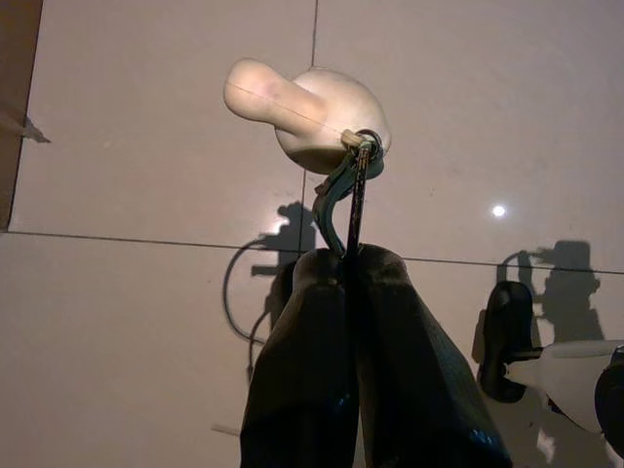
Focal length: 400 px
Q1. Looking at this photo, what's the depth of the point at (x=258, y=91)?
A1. 0.106 m

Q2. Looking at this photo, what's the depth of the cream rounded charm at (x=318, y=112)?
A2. 0.108 m

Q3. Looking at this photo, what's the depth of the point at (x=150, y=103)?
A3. 0.596 m

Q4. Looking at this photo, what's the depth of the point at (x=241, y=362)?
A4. 0.607 m

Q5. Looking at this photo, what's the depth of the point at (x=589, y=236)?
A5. 0.658 m

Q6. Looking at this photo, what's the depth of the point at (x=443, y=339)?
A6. 0.067 m

